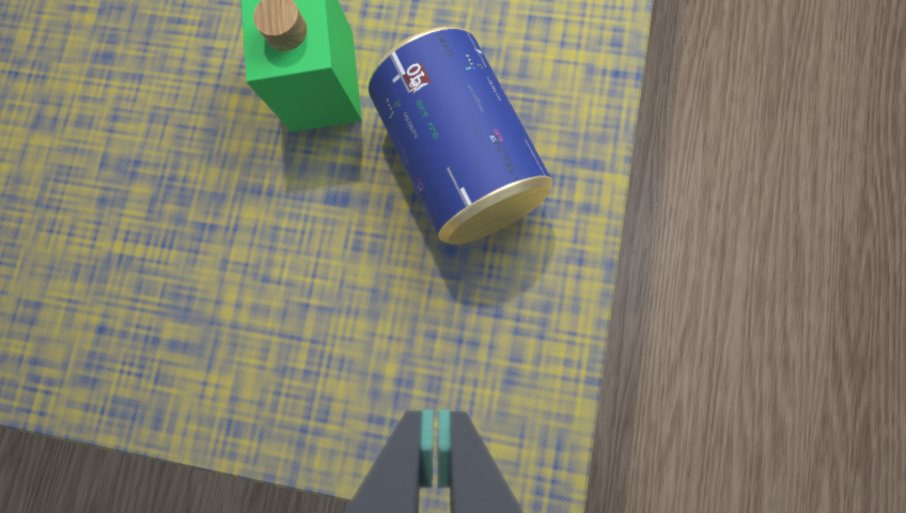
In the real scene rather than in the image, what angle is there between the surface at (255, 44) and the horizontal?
0 degrees

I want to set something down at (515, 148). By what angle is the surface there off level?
38 degrees

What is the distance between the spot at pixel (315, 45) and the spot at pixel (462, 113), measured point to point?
95 mm

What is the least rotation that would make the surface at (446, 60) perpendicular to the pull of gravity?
16 degrees

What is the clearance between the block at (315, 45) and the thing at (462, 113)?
14 mm

